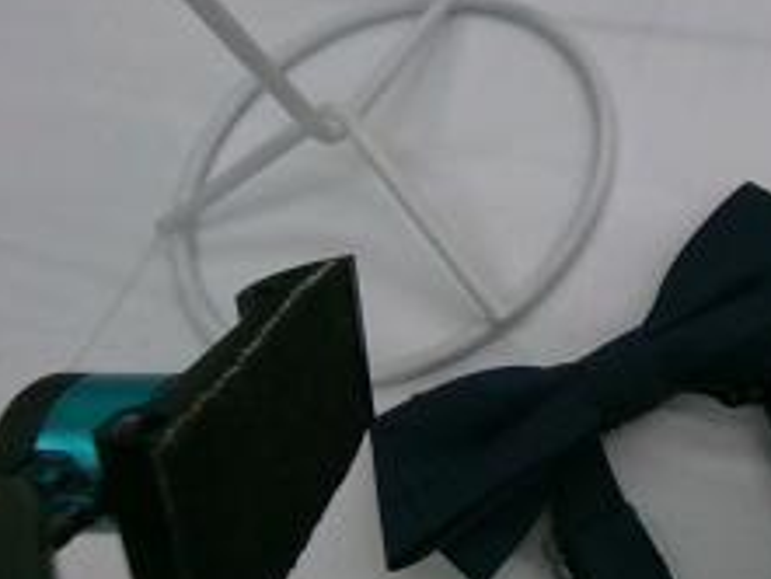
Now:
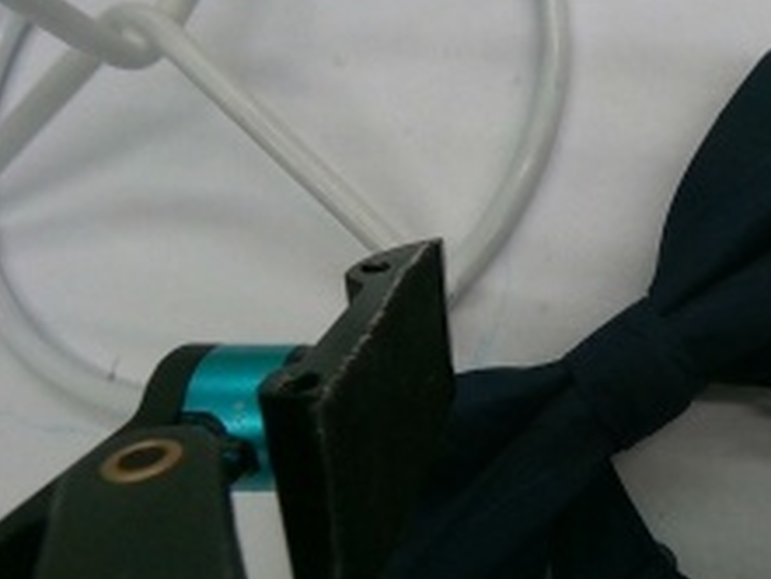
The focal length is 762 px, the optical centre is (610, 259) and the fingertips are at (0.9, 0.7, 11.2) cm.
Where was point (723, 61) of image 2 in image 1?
[716, 185]
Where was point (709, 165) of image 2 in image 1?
[695, 249]
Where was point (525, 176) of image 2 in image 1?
[570, 246]
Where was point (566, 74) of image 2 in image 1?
[609, 183]
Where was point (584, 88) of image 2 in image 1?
[620, 193]
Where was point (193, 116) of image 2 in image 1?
[352, 182]
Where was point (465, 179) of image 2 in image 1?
[530, 244]
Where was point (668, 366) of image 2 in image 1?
[648, 371]
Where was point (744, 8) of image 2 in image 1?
[737, 153]
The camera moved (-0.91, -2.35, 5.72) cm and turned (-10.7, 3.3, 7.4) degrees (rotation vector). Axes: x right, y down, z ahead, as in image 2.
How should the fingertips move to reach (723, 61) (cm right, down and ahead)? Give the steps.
In image 1: (716, 185)
Lens distortion: small
Without the rotation = (716, 185) rotated by (10.7, -3.3, -7.4) degrees = (655, 27)
Shift in x = 655 - 723 = -68 px
Pixels from centre = 655 - 610 = 45 px
Depth = (focal length * move right - pixels from centre * move ahead) / shift = (762 * (-0.91) - 45 * 5.72) / (-68) = (-693.42 - 257.4) / (-68) = -950.82 / (-68) = 14.0 cm
Right of the camera = (x - centre x) * depth / focal length = (723 - 610) * 14.0 / 762 = 2.1 cm
Down from the camera = (y - centre y) * depth / focal length = (61 - 259) * 14.0 / 762 = -3.6 cm
From the fingertips = (right, down, depth) - fingertips = (2.1, -3.6, 14.0) - (0.9, 0.7, 11.2) = (1.2, -4.3, 2.8) cm
Would closing now pinch that exact spot? no
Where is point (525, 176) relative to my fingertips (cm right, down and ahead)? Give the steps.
In image 1: (570, 246)
Lens distortion: small
Without the rotation = (570, 246) rotated by (10.7, -3.3, -7.4) degrees = (514, 110)
Shift in y = 110 - 176 = -66 px
Pixels from centre = 110 - 259 = -149 px
Depth = (focal length * move down - pixels from centre * move ahead) / shift = (762 * (-2.35) - (-149) * 5.72) / (-66) = (-1790.7 - (-852.28)) / (-66) = -938.42 / (-66) = 14.2 cm
Right of the camera = (x - centre x) * depth / focal length = (525 - 610) * 14.2 / 762 = -1.6 cm
Down from the camera = (y - centre y) * depth / focal length = (176 - 259) * 14.2 / 762 = -1.5 cm
From the fingertips = (right, down, depth) - fingertips = (-1.6, -1.5, 14.2) - (0.9, 0.7, 11.2) = (-2.5, -2.2, 3.0) cm
Would closing now pinch that exact spot? no
